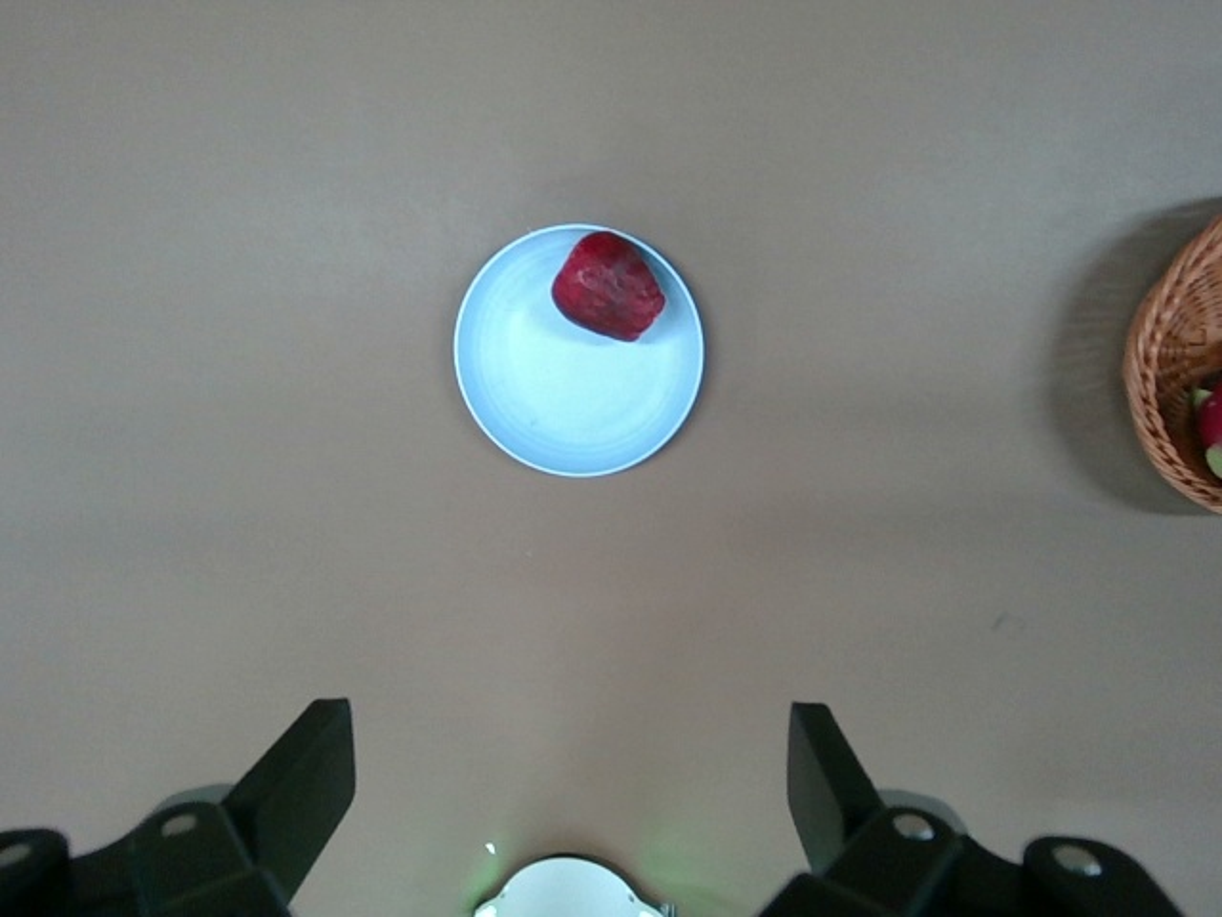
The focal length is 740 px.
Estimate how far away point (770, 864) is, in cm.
70.4
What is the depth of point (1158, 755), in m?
0.66
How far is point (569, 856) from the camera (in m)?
0.71
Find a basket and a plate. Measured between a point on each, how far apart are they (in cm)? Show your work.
Basket: pixel (1173, 352), depth ~ 56.8 cm
Plate: pixel (579, 402), depth ~ 61.2 cm
Offset across the image ~ 46.3 cm
Depth offset = 61.2 - 56.8 = 4.4 cm
Total distance = sqrt(offset across the image**2 + depth offset**2) = sqrt(46.3**2 + 4.4**2) = 46.5 cm
